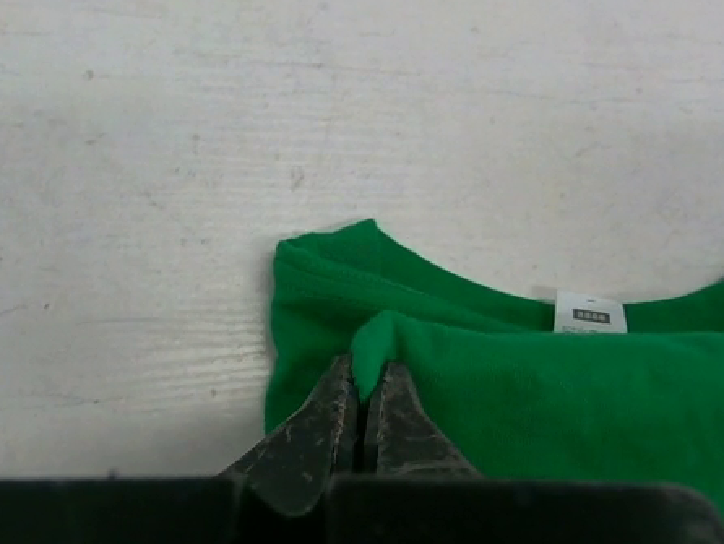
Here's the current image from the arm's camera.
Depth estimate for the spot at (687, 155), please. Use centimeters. Approximately 25.3 cm.
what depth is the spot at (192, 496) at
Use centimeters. Approximately 3.5 cm.
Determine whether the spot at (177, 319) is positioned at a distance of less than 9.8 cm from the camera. Nope.
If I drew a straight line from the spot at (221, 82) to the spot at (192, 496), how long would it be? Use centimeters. Approximately 19.3 cm.
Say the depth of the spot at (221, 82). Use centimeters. Approximately 21.1 cm.
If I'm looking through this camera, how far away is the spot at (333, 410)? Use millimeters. Approximately 107 mm.
